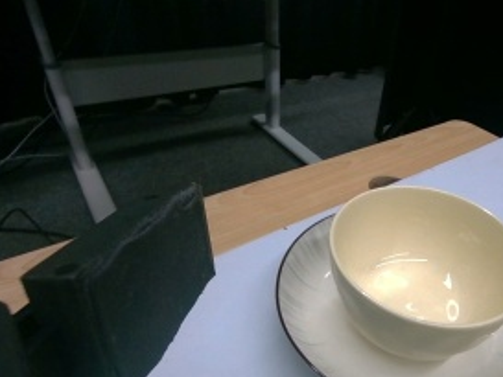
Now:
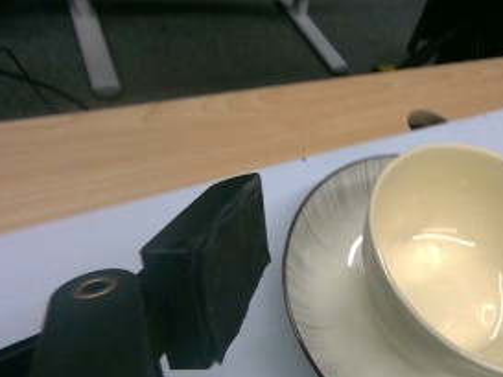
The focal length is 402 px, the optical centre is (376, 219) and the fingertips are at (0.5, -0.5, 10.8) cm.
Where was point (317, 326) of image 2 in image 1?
[314, 343]
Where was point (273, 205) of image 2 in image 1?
[264, 266]
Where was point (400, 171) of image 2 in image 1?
[353, 211]
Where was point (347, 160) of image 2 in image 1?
[317, 219]
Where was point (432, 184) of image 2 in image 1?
[381, 219]
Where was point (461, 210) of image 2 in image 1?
[410, 235]
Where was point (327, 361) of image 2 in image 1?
[324, 365]
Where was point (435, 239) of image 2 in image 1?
[396, 263]
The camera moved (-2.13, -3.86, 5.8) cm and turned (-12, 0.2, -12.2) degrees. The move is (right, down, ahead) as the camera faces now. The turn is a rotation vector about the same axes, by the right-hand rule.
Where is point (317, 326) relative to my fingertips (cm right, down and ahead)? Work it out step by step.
Same point in image 1: (314, 343)
Lens distortion: small
Corrected for the turn = (314, 343) rotated by (12, -0.2, 12.2) degrees = (300, 241)
Shift in y = 241 - 326 = -85 px
Pixels from centre = 241 - 219 = 22 px
Depth = (focal length × move down - pixels from centre × move ahead) / shift = (402 × (-3.86) - 22 × 5.8) / (-85) = (-1551.72 - 127.6) / (-85) = -1679.32 / (-85) = 19.8 cm
Right of the camera = (x - centre x) × depth / focal length = (317 - 376) × 19.8 / 402 = -2.9 cm
Down from the camera = (y - centre y) × depth / focal length = (326 - 219) × 19.8 / 402 = 5.3 cm
Offset = (right, down, depth) - fingertips = (-2.9, 5.3, 19.8) - (0.5, -0.5, 10.8) = (-3.4, 5.8, 9.0) cm
Would closing now pinch that exact spot? no
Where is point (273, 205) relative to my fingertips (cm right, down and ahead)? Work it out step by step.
Same point in image 1: (264, 266)
Lens distortion: small
Corrected for the turn = (264, 266) rotated by (12, -0.2, 12.2) degrees = (264, 157)
Shift in y = 157 - 205 = -48 px
Pixels from centre = 157 - 219 = -62 px
Depth = (focal length × move down - pixels from centre × move ahead) / shift = (402 × (-3.86) - (-62) × 5.8) / (-48) = (-1551.72 - (-359.6)) / (-48) = -1192.12 / (-48) = 24.8 cm
Right of the camera = (x - centre x) × depth / focal length = (273 - 376) × 24.8 / 402 = -6.4 cm
Down from the camera = (y - centre y) × depth / focal length = (205 - 219) × 24.8 / 402 = -0.9 cm
Offset = (right, down, depth) - fingertips = (-6.4, -0.9, 24.8) - (0.5, -0.5, 10.8) = (-6.9, -0.4, 14.0) cm
Would closing now pinch that exact spot? no
